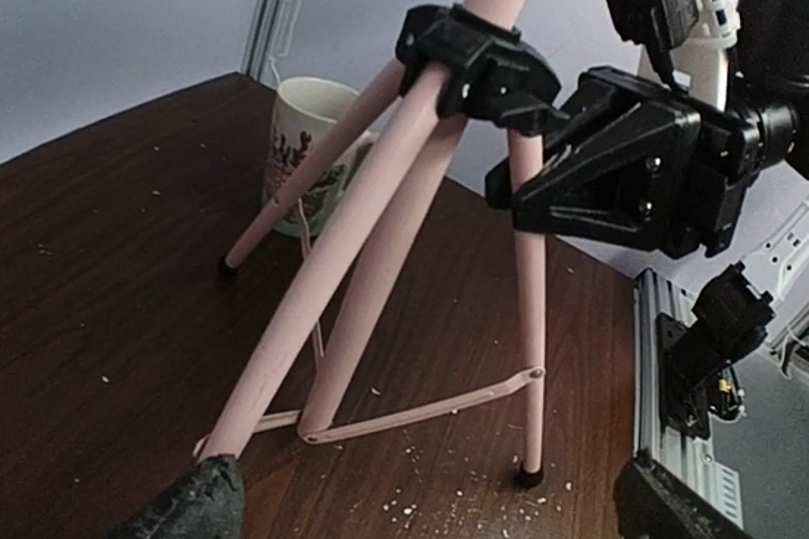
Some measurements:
(1) If this were one lens of a stereo pair, which would show the larger disparity between left and right images: the thin pink rod seen at x=386, y=250 or the white mug seen at x=291, y=144?
Solution: the thin pink rod
(2) A graduated filter darkens the photo progressively toward its bottom edge. Which of the white mug seen at x=291, y=144 or the thin pink rod seen at x=386, y=250 gets darkened more?
Solution: the thin pink rod
(3) Would a depth camera at this viewpoint give the thin pink rod seen at x=386, y=250 a lesser depth reading than the white mug seen at x=291, y=144?
Solution: yes
(4) If the items were listed from top to bottom as they appear in the image, would the thin pink rod seen at x=386, y=250 come after the white mug seen at x=291, y=144?
Solution: yes
